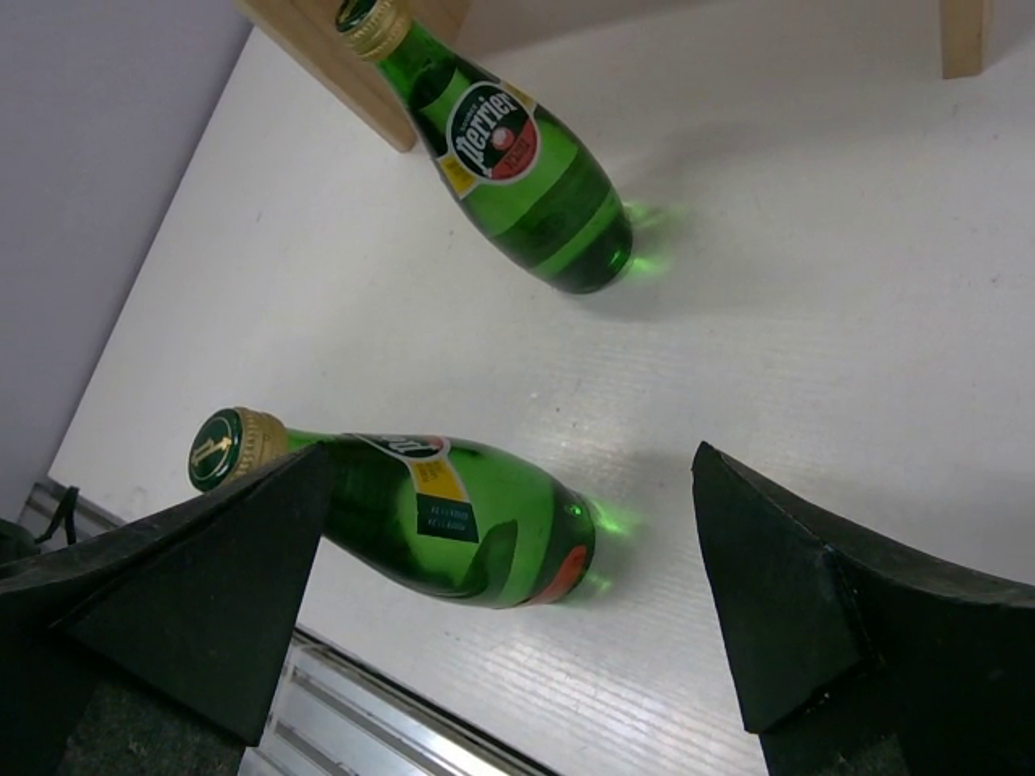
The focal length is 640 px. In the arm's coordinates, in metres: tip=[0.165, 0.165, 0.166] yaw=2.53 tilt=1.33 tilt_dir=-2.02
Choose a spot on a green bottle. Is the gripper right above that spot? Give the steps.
Green bottle: pixel (515, 168)
Spot straight below the gripper: (729, 552)
Error right in the picture ≈ -0.043 m
Error up in the picture ≈ 0.157 m
Picture right, in the arm's axes = (cos(yaw), sin(yaw)) = (cos(2.53), sin(2.53)) = (-0.819, 0.574)
Picture up, in the arm's axes = (-sin(yaw), cos(yaw)) = (-0.574, -0.819)
Move = error right × picture right + error up × picture up = -0.043 × (-0.819, 0.574) + 0.157 × (-0.574, -0.819) = (-0.055, -0.153) m
New position = tip + move = (0.165, 0.165) + (-0.055, -0.153) = (0.110, 0.012) m
Distance to move = √((-0.055)² + (-0.153)²) = 0.163 m
Lined up (within 0.02 m)? 0.163 ≥ 0.02, so no
